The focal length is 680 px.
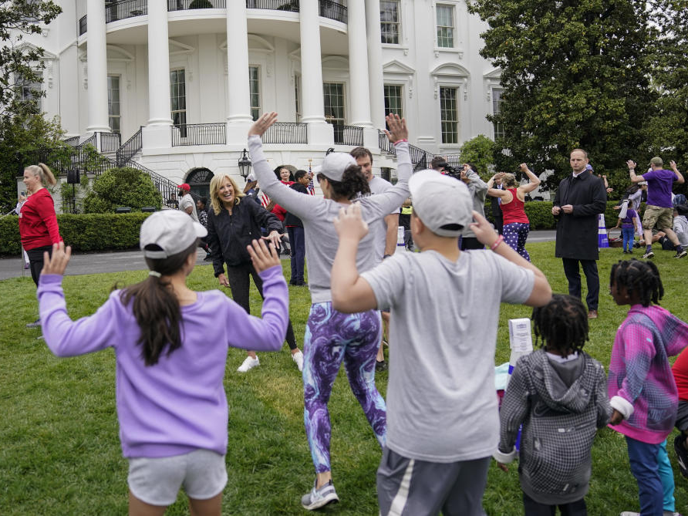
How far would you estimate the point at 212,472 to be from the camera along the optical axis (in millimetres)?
2492

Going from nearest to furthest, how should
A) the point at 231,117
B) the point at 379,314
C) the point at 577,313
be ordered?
the point at 577,313
the point at 379,314
the point at 231,117

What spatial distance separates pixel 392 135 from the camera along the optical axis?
428 centimetres

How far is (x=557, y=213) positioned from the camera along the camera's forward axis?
27.1 ft

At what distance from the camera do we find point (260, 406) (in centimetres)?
554

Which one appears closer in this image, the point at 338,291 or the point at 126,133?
the point at 338,291

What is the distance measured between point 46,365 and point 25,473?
9.11 feet

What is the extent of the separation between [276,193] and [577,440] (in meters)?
1.99

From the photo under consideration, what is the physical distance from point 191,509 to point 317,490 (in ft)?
4.38

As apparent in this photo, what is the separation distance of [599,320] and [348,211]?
6393 millimetres

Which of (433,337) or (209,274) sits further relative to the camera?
(209,274)

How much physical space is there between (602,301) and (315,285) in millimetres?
6582

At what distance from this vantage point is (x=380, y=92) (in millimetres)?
29759

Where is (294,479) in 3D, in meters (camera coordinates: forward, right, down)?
(4.27, -0.31, 1.39)

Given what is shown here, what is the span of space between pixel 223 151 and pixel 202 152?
2.59 feet

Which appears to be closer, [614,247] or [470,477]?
[470,477]

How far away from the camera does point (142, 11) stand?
26959mm

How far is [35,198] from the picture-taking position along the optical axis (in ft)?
25.0

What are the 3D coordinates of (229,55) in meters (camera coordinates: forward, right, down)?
(25.02, -4.22, -7.45)

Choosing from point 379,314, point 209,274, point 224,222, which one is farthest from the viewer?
point 209,274

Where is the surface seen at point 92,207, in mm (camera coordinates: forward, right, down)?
(22570, -8371, -1666)

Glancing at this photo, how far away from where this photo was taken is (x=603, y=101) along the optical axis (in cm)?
2631

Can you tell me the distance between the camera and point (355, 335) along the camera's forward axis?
12.2 feet
